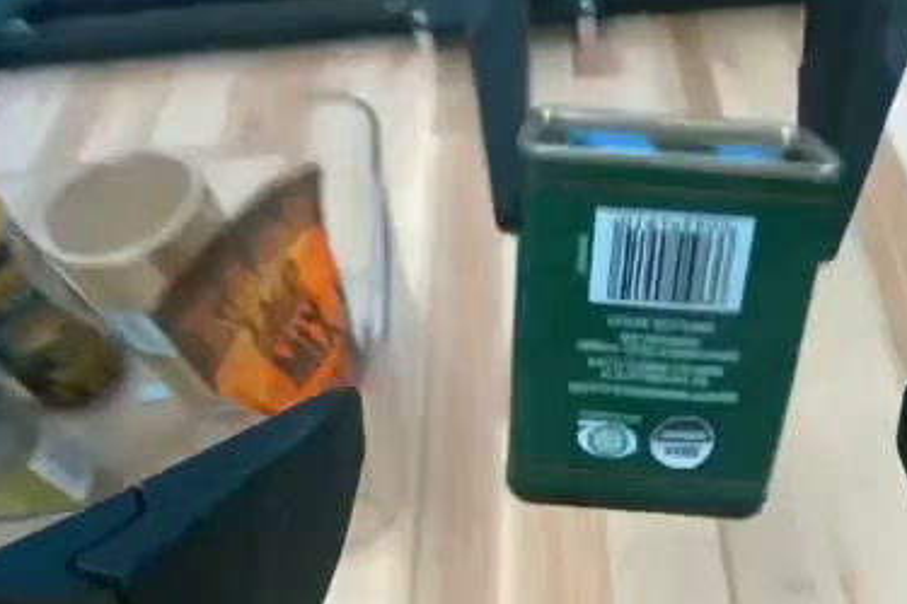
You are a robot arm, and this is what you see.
Grasp planning: width of the dark green tin at 678,237 in inches?
2.1
How far back from the lens is the dark green tin at 678,237 in inches?
5.6
What does the dark green tin at 678,237 measure lengthwise in inches?
3.2
